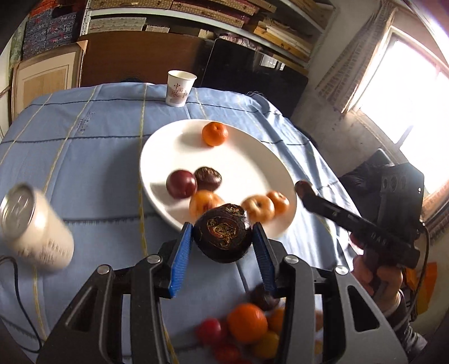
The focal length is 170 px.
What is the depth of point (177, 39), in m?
0.801
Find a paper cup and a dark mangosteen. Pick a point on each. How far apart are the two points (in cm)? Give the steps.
Paper cup: pixel (180, 88), depth: about 35.7 cm
Dark mangosteen: pixel (223, 238), depth: about 11.1 cm
Gap across the image: about 28.3 cm
Depth gap = 35.7 - 11.1 = 24.6 cm
Total distance = sqrt(gap across the image^2 + depth gap^2) = sqrt(28.3^2 + 24.6^2) = 37.5 cm
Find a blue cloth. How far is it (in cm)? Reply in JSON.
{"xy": [93, 157], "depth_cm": 21.9}
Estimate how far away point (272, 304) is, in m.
0.160
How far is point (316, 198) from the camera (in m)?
0.160
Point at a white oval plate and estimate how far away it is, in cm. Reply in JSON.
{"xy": [247, 168], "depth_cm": 32.2}
